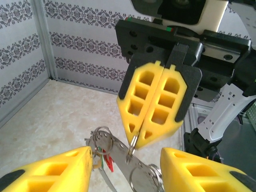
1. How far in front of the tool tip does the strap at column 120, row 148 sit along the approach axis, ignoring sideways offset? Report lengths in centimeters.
About 2.5 cm.
